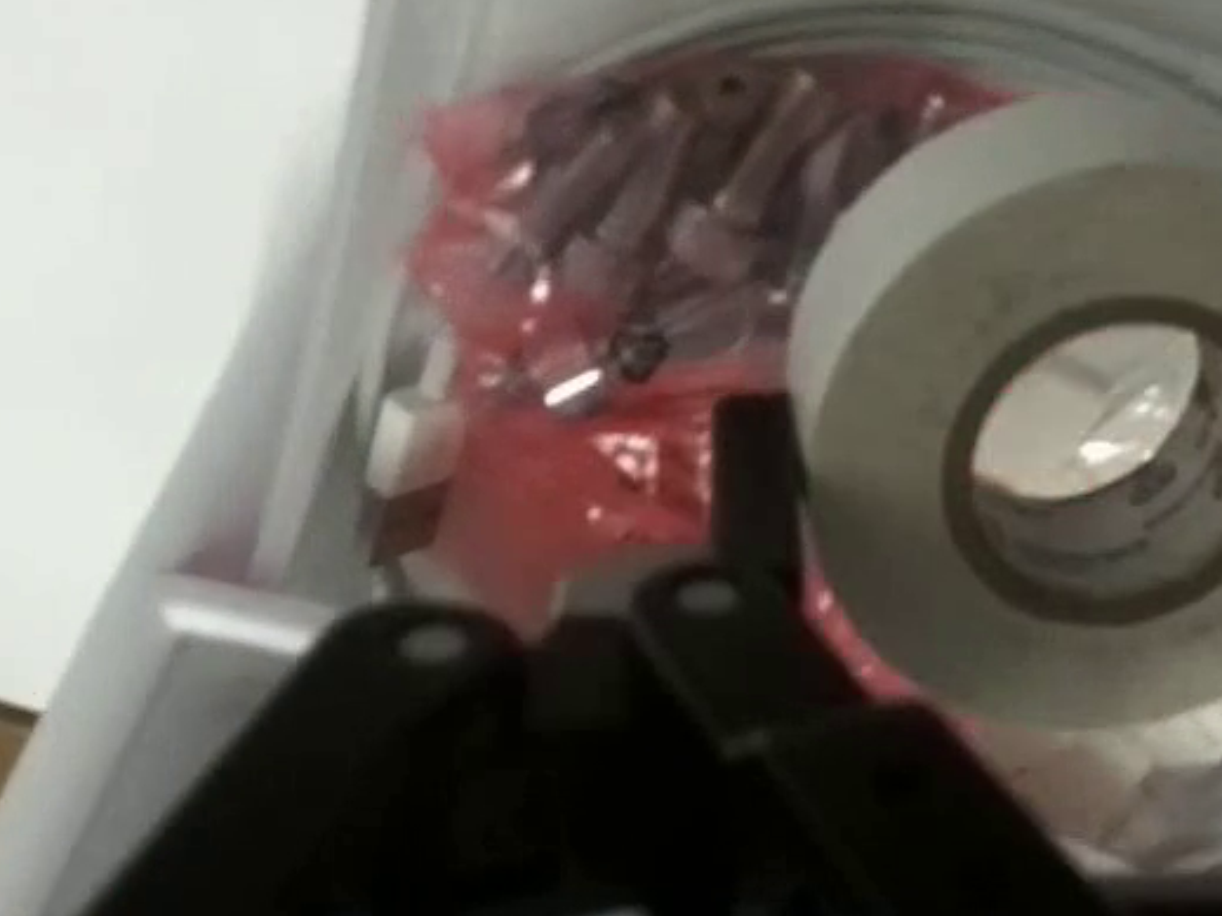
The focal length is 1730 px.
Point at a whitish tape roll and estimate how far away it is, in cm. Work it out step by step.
Location: (1098, 215)
Edges: (1063, 97), (1162, 717)
Span in the image = √((1162 - 1063)² + (717 - 97)²) = 628 px
True span ≈ 5.8 cm
Distance from the camera = focal length · true span / span in the image = 1730 · 5.8 / 628 = 16.0 cm
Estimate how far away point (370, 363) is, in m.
0.208
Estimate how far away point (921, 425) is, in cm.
15.1
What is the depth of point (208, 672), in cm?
19.4
